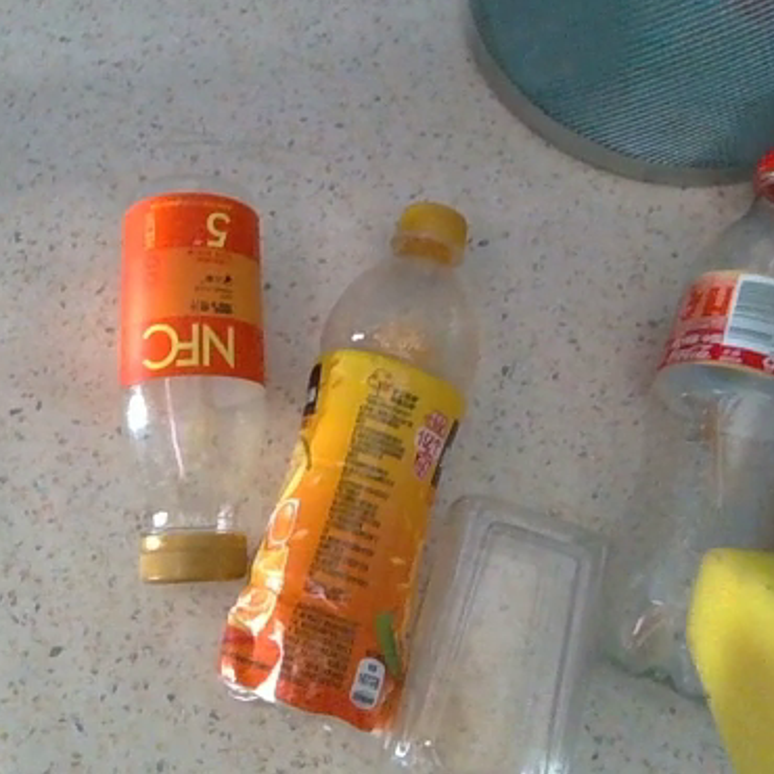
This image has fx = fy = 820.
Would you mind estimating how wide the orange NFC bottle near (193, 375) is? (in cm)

Side to side, the width of the orange NFC bottle near (193, 375) is about 5.3 cm.

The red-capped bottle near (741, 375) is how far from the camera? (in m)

The z-distance from the camera to the red-capped bottle near (741, 375) is 0.304 m.

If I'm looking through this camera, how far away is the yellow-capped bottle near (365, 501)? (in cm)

In camera coordinates, the yellow-capped bottle near (365, 501) has a depth of 28.3 cm.

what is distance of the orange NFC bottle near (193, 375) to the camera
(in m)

The estimated depth of the orange NFC bottle near (193, 375) from the camera is 0.303 m.

